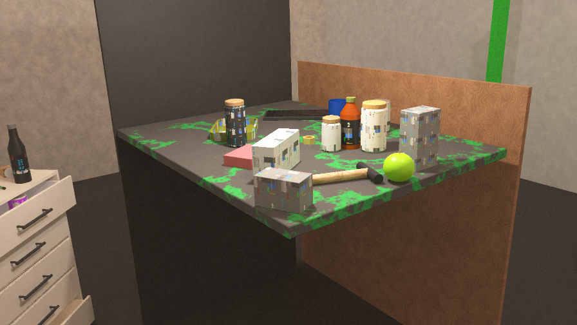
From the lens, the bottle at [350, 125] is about 1.47 meters away.
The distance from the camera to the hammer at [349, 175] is 1.22 meters.
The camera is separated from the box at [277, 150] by 1.22 meters.
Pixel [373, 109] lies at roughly 1.41 meters from the camera.
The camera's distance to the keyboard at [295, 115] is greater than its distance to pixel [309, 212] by 0.86 meters.
